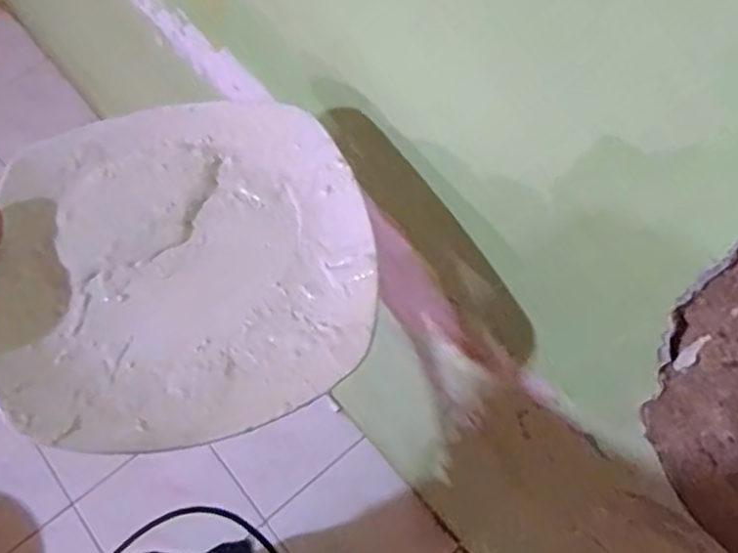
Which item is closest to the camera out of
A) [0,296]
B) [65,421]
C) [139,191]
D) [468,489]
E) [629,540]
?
[65,421]

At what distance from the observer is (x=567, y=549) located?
1342 millimetres

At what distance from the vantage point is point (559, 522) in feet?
4.46

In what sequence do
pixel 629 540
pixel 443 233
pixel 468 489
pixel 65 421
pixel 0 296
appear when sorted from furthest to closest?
pixel 468 489 > pixel 629 540 > pixel 443 233 > pixel 0 296 > pixel 65 421

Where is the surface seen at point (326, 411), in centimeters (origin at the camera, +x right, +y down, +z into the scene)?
(-9.5, 30.3, 153.2)

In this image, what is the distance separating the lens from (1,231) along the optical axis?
1.368ft

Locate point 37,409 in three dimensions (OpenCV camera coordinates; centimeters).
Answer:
(-18.0, 7.3, 36.9)

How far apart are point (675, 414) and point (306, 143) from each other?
0.29 meters

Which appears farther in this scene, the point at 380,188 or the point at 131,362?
the point at 380,188

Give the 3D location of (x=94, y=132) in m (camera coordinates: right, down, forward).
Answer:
(-0.186, -0.097, 0.459)

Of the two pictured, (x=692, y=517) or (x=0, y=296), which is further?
(x=692, y=517)

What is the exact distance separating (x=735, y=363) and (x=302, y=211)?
26.7 centimetres

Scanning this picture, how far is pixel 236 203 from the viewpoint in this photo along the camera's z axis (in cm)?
45.3

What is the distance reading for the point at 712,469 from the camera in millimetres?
425

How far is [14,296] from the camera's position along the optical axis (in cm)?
40.7

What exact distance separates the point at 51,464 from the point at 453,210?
132.2 cm

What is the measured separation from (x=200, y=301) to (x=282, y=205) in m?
0.09

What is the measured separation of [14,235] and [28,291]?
0.04m

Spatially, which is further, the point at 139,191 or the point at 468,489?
the point at 468,489

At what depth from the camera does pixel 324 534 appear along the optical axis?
1431mm

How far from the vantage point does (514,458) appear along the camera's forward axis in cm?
141.6

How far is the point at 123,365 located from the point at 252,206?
0.431 feet

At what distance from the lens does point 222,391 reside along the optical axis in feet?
1.27
